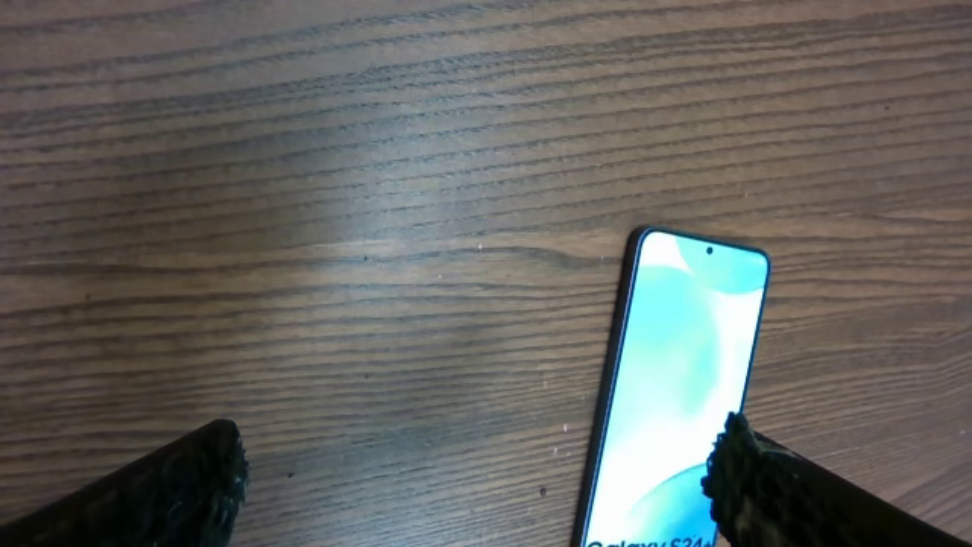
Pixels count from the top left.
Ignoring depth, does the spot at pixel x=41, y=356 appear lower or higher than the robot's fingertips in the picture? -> higher
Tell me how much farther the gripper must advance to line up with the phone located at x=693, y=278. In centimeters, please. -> 12.4cm
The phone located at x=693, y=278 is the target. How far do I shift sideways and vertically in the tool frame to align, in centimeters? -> 9.1cm right and 2.5cm down
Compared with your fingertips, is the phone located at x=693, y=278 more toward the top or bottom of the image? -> top
